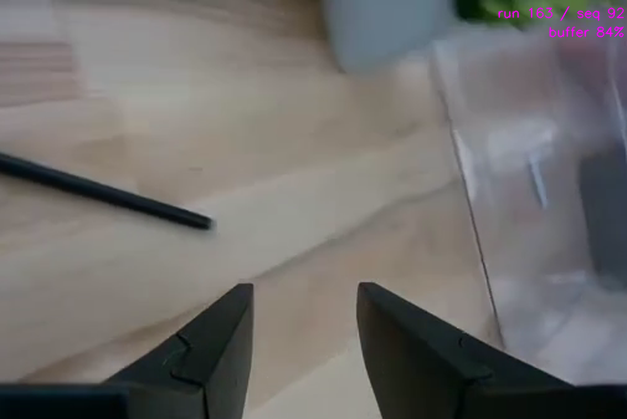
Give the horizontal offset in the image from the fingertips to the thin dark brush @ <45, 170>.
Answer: left by 8.1 cm
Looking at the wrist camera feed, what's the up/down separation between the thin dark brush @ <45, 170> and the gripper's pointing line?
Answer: up by 2.9 cm
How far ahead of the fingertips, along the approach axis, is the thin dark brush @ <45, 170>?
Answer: 2.7 cm
